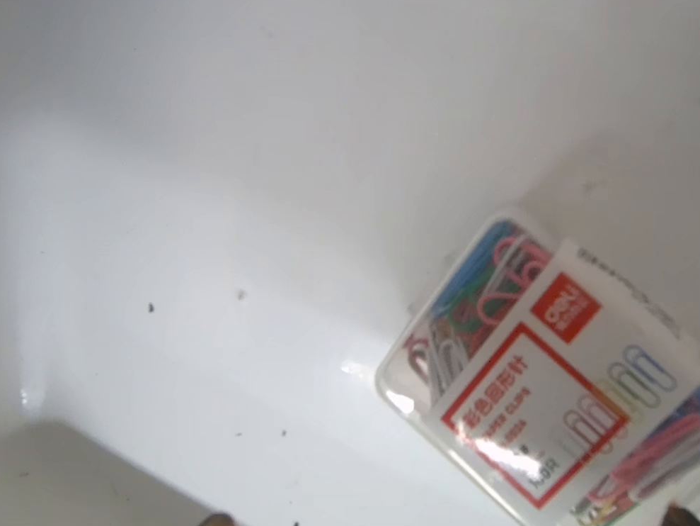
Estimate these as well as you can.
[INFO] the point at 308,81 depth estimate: 5.2 inches
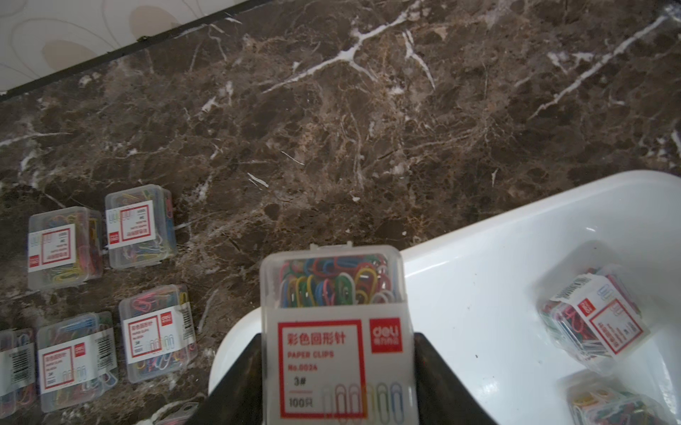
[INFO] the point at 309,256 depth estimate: 3.6 inches
